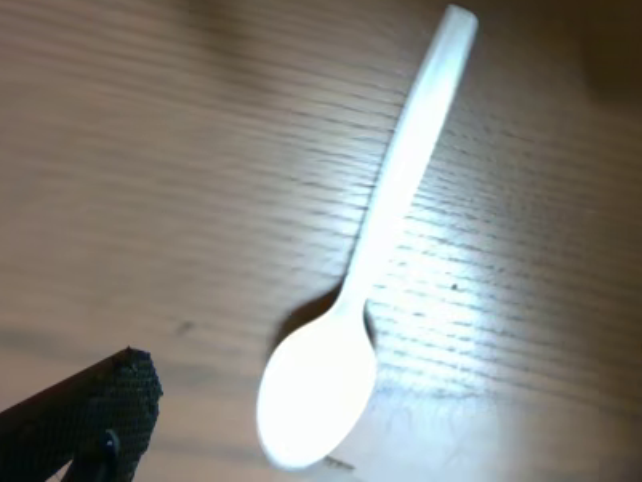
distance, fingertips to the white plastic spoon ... 4.1 in.
